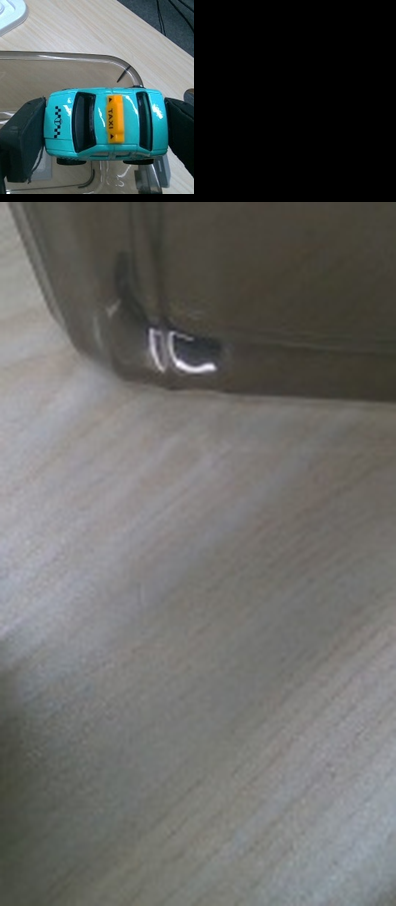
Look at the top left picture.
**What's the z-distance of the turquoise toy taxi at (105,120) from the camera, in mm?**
Depth: 75 mm.

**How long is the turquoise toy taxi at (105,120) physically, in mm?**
57 mm.

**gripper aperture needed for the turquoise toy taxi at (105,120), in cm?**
3.2 cm or so.

